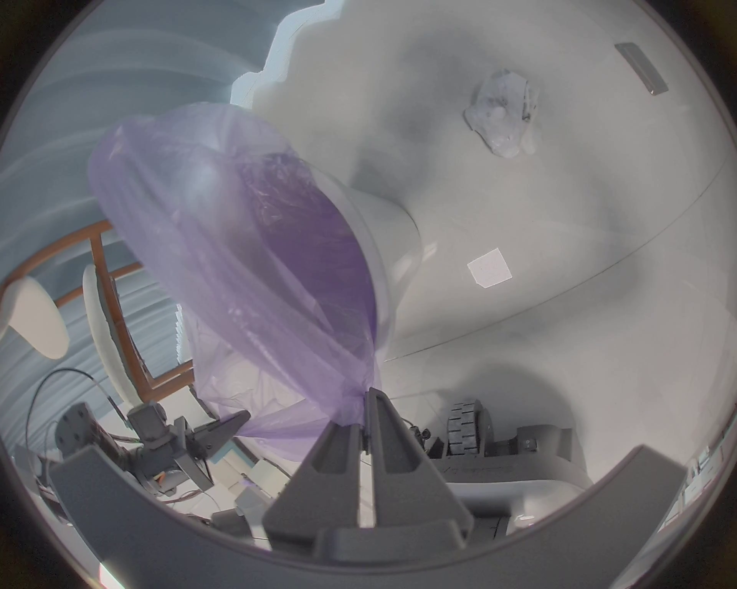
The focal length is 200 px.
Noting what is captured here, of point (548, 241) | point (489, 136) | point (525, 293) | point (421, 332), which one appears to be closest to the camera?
point (489, 136)

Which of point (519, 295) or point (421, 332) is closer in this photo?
point (519, 295)

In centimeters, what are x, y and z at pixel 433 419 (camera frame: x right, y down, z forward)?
(17.6, 32.9, 46.1)

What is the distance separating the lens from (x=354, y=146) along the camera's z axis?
0.963 ft

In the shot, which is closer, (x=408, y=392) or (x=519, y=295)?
(x=519, y=295)

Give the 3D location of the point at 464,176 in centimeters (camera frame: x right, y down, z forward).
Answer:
(14.4, -17.9, 25.1)

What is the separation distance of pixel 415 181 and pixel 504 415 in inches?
21.01

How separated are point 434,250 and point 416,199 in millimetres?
88

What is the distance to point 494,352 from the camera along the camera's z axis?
338 millimetres

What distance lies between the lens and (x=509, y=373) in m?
0.33

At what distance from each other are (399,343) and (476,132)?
41.0 cm

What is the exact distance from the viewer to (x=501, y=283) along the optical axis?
0.29 metres

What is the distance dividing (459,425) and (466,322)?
196mm

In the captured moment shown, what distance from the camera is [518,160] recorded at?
0.673 feet

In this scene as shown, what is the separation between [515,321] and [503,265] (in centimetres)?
10.6

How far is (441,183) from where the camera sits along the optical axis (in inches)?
10.64

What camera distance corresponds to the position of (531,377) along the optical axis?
1.028 ft

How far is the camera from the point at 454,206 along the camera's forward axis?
278mm

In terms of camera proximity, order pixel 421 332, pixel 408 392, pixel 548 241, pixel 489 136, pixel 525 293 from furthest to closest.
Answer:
pixel 408 392 → pixel 421 332 → pixel 525 293 → pixel 548 241 → pixel 489 136

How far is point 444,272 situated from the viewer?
1.079 feet

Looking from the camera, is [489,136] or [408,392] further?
[408,392]

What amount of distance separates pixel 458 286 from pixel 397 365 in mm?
234

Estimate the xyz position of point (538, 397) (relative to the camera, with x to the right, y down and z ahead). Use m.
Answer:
(0.370, 0.221, 0.316)
